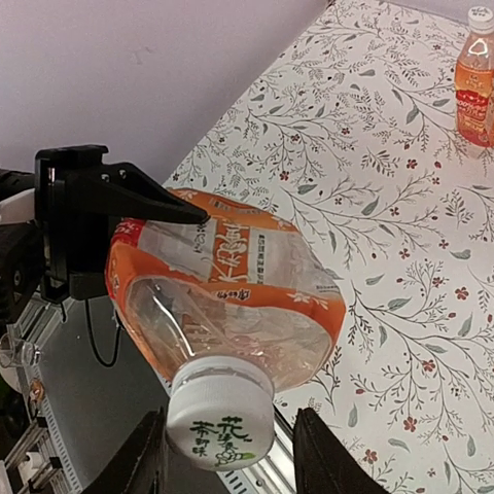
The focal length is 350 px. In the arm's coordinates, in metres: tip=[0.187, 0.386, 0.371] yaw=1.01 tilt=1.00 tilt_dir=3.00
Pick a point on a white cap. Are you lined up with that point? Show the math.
White cap: at (219, 417)
Spot straight below the gripper: (229, 424)
Gap right in the image ≈ 0.007 m (measured parallel to the ground, though from here the point appears left of the landing spot)
Gap up in the image ≈ 0.003 m
Image right, in the arm's axes = (cos(yaw), sin(yaw)) = (cos(1.01), sin(1.01)) = (0.532, 0.847)
Image up, in the arm's axes = (-sin(yaw), cos(yaw)) = (-0.847, 0.532)
Move = gap right × image right + gap up × image up = 0.007 × (0.532, 0.847) + 0.003 × (-0.847, 0.532) = (0.001, 0.008) m
New position = tip + move = (0.187, 0.386) + (0.001, 0.008) = (0.188, 0.394) m
Distance to move = √(0.001² + 0.008²) = 0.008 m
Lined up (within 0.02 m)? 0.008 < 0.02, so yes
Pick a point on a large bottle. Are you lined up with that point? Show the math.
Large bottle: at (228, 304)
Spot straight below the gripper: (229, 424)
Gap right in the image ≈ -0.011 m
Gap up in the image ≈ 0.044 m
Image right, in the arm's axes = (cos(yaw), sin(yaw)) = (cos(1.01), sin(1.01)) = (0.532, 0.847)
Image up, in the arm's axes = (-sin(yaw), cos(yaw)) = (-0.847, 0.532)
Move = gap right × image right + gap up × image up = -0.011 × (0.532, 0.847) + 0.044 × (-0.847, 0.532) = (-0.043, 0.014) m
New position = tip + move = (0.187, 0.386) + (-0.043, 0.014) = (0.144, 0.400) m
Distance to move = √((-0.043)² + 0.014²) = 0.045 m
Lined up (within 0.02 m)? 0.045 ≥ 0.02, so no
